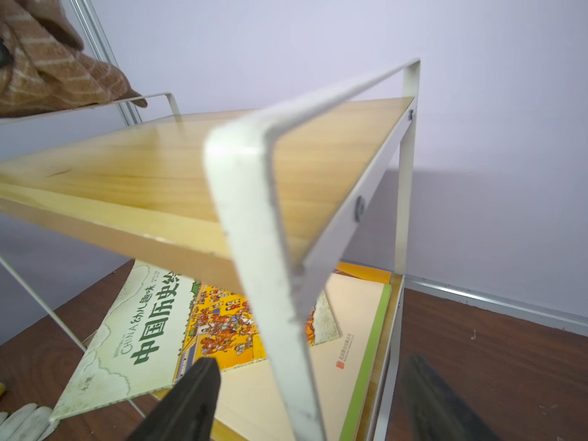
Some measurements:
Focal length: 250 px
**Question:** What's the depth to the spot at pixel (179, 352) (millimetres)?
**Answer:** Depth: 236 mm.

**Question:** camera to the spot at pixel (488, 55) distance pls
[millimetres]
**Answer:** Roughly 293 mm.

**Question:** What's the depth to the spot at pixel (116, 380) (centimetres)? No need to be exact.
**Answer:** Around 22 cm.

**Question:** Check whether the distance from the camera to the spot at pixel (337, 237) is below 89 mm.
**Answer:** Yes.

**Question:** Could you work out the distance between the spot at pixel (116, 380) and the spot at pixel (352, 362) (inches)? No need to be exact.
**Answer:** Roughly 8 in.

